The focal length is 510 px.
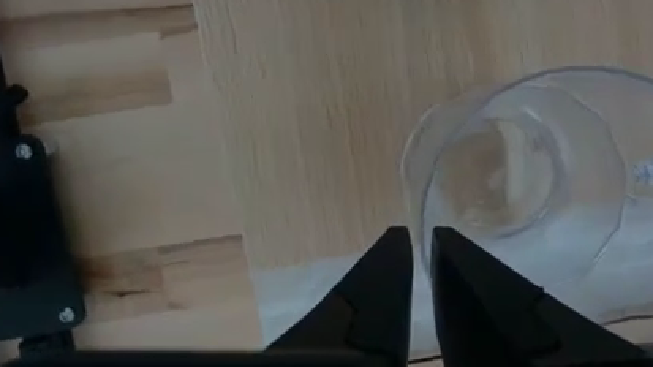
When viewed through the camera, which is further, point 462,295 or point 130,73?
point 130,73

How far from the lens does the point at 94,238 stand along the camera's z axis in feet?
1.173

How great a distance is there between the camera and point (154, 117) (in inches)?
13.37

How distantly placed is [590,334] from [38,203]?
0.345 metres

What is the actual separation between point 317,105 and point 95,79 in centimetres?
21.1

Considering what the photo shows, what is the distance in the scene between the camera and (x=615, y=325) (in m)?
0.191

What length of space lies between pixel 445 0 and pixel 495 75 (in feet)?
0.106

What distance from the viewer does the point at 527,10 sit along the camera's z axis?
176 mm

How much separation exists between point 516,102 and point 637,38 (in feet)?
0.166

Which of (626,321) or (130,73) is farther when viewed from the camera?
(130,73)

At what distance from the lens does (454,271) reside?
84 millimetres

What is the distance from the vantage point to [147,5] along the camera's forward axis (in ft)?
1.069

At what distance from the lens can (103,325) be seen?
1.211 ft

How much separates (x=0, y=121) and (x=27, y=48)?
4.8 centimetres

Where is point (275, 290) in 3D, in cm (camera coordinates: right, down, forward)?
(-1.9, 4.1, 20.1)

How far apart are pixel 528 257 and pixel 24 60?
0.323 meters

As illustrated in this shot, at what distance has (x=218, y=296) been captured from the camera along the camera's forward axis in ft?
1.183

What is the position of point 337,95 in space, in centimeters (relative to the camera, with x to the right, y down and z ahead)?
(0.4, -3.2, 18.5)

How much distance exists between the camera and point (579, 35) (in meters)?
0.177

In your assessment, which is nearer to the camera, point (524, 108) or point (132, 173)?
point (524, 108)

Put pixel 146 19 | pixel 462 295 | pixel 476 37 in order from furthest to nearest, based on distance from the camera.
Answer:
pixel 146 19 > pixel 476 37 > pixel 462 295

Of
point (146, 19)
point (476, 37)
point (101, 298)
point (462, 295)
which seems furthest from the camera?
point (101, 298)

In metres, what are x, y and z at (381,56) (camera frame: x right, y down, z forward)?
(0.020, -0.046, 0.181)
